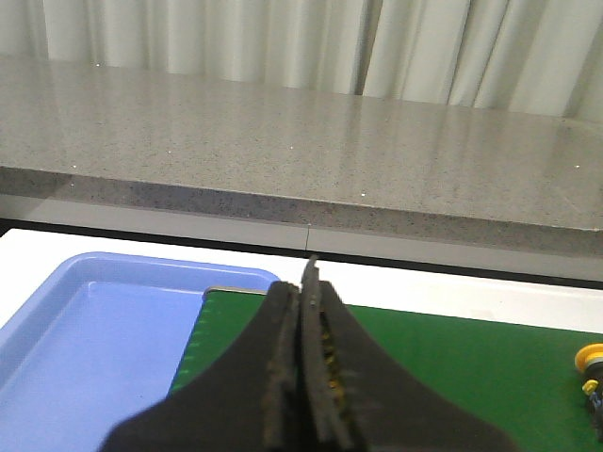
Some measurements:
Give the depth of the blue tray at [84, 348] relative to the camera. That's 0.468 m.
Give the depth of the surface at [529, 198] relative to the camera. That's 0.693 m.
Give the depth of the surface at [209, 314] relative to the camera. That's 0.434 m.
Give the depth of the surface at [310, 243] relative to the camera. That's 0.661 m.
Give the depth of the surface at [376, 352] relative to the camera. That's 0.082 m.
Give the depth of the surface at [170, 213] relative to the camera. That's 0.641 m.
